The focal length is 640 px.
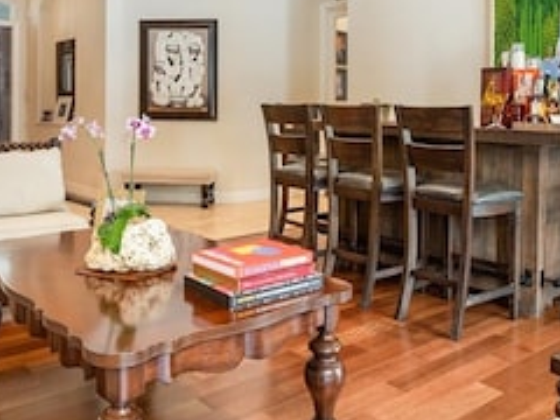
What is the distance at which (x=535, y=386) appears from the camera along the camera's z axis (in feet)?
8.69

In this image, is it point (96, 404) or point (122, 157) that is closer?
point (96, 404)

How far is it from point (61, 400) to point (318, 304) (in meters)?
1.08

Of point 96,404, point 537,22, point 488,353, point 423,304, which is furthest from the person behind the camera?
point 537,22

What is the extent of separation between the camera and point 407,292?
3.34m

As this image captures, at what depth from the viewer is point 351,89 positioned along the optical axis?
5.93 meters

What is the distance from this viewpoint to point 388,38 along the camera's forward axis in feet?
18.0

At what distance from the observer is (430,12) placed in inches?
202

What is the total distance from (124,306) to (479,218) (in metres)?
2.24

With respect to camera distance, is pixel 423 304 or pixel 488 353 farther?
pixel 423 304

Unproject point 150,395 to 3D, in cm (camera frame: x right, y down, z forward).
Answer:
(-49, 67, 250)

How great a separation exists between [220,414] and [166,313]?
0.68 metres

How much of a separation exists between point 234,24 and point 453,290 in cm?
417

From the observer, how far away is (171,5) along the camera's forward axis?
642 centimetres

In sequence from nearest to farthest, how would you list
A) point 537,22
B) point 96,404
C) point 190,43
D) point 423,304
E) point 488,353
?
point 96,404 → point 488,353 → point 423,304 → point 537,22 → point 190,43

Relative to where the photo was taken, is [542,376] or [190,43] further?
[190,43]

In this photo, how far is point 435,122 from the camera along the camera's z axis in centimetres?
306

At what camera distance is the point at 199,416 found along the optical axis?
92.8 inches

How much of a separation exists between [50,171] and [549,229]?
2708mm

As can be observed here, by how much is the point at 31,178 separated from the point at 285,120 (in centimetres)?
149

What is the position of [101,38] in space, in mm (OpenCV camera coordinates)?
(-1856, -1791, 6283)

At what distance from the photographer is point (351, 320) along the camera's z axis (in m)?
3.36

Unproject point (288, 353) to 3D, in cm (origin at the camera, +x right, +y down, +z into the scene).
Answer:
(3, 60, 293)
